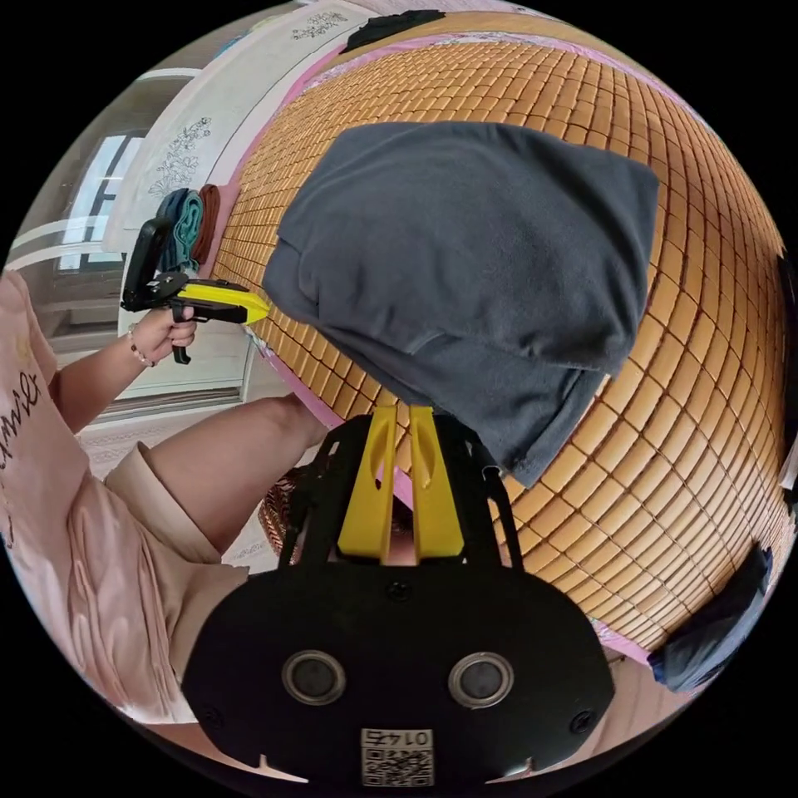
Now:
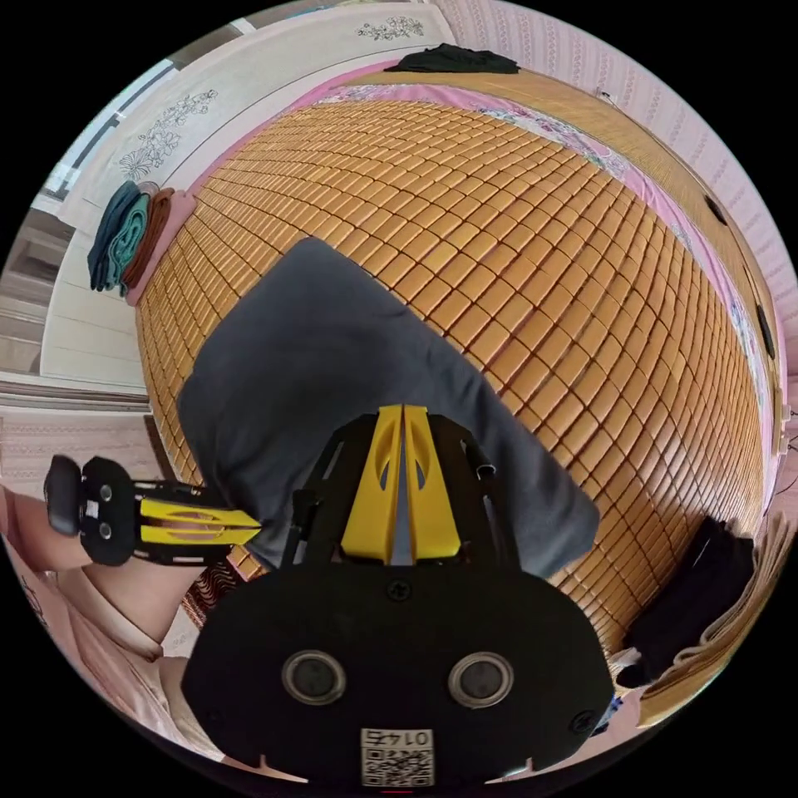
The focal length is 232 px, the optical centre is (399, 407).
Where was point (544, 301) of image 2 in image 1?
[523, 97]
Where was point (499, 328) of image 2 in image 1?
[500, 112]
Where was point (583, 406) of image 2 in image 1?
[591, 131]
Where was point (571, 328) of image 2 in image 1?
[551, 102]
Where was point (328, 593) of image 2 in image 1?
on the gripper
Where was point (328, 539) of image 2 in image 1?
on the gripper
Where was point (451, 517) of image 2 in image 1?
on the gripper
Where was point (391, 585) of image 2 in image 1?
on the gripper
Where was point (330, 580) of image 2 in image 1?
on the gripper
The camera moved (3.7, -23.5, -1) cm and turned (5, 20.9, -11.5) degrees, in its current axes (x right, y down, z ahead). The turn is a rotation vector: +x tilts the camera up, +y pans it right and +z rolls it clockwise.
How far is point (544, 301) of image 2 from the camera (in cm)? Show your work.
Same point in image 1: (523, 97)
Lens distortion: too large to triangulate
Depth by eye ≈ 19.0 cm
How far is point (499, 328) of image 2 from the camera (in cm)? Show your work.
Same point in image 1: (500, 112)
Lens distortion: too large to triangulate
Depth by eye ≈ 19.7 cm
